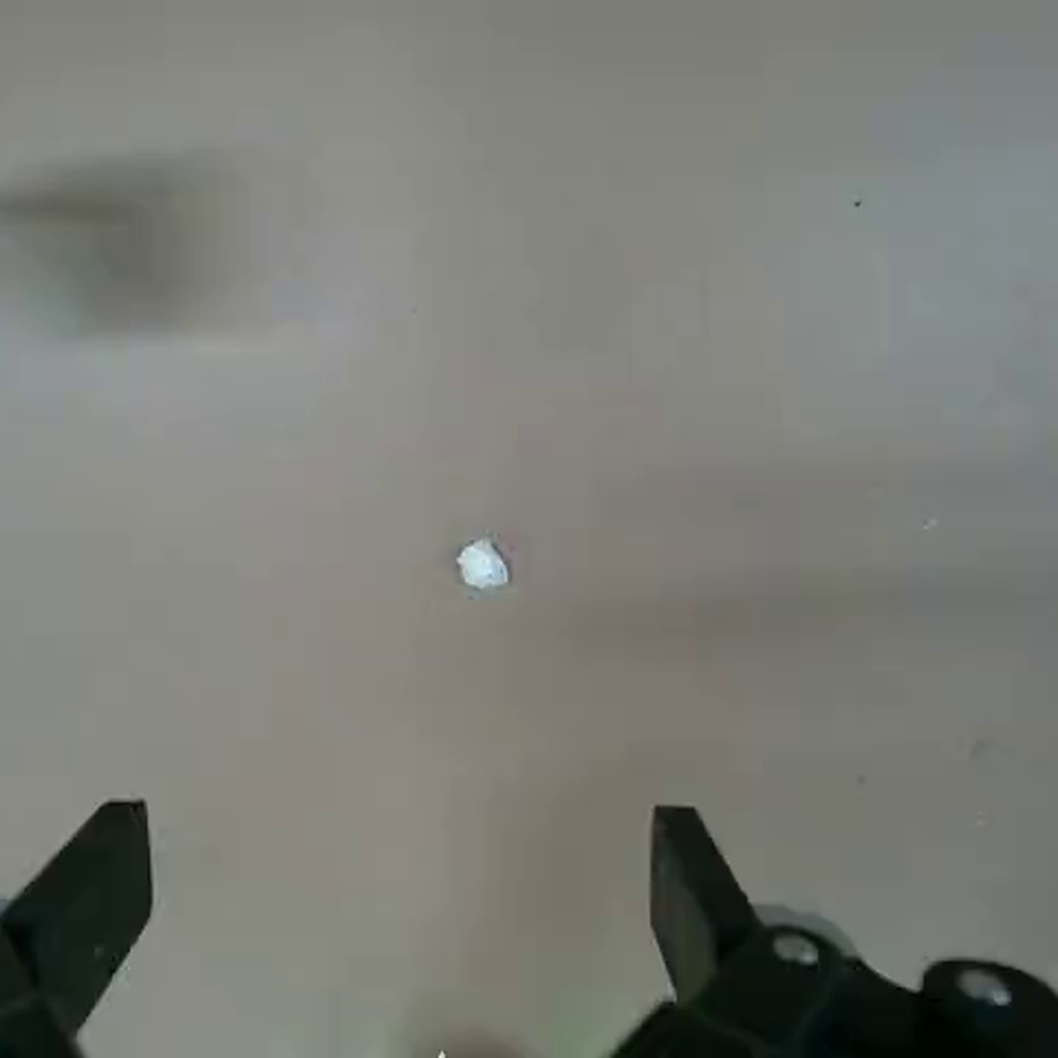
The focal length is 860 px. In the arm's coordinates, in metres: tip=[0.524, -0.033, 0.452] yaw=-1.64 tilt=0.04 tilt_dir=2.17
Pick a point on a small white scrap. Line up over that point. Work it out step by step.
Small white scrap: at (483, 567)
Where the gripper would land: (468, 518)
Offset right in the picture ≈ 0.011 m
Offset up in the picture ≈ -0.033 m
Picture right, in the arm's axes = (cos(yaw), sin(yaw)) = (cos(-1.64), sin(-1.64)) = (-0.069, -0.998)
Picture up, in the arm's axes = (-sin(yaw), cos(yaw)) = (0.998, -0.069)
Move = offset right × picture right + offset up × picture up = 0.011 × (-0.069, -0.998) + (-0.033) × (0.998, -0.069) = (-0.034, -0.009) m
Goal = tip + move = (0.524, -0.033) + (-0.034, -0.009) = (0.490, -0.042) m
Length of the move = √((-0.034)² + (-0.009)²) = 0.035 m
Lined up already (within 0.02 m)? 0.035 ≥ 0.02, so no
